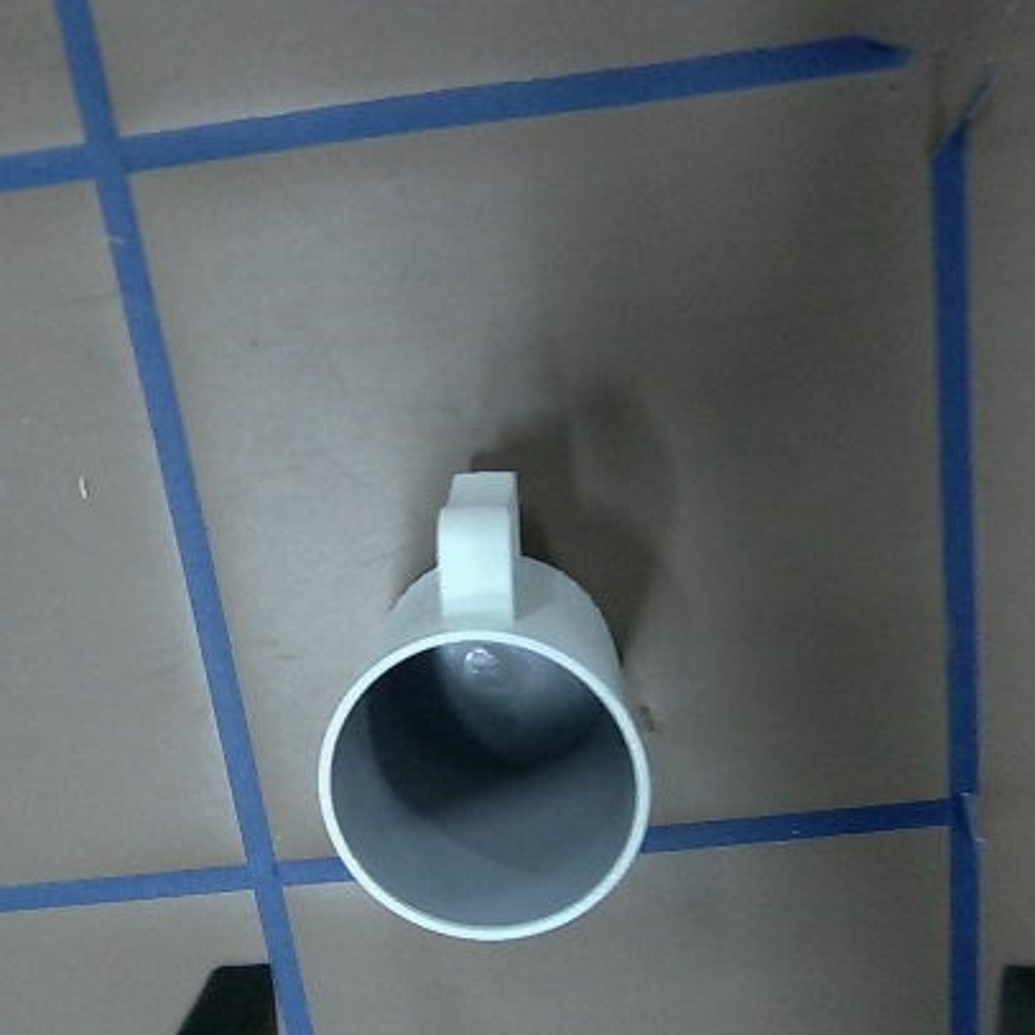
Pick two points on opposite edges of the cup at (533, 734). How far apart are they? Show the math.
Physical span ≈ 7.8 cm
Edges: (372, 652), (652, 794)
Apparent span = √((652 - 372)² + (794 - 652)²) = 314 px
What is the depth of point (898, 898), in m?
0.417
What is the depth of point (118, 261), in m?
0.350
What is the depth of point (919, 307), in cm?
34.9
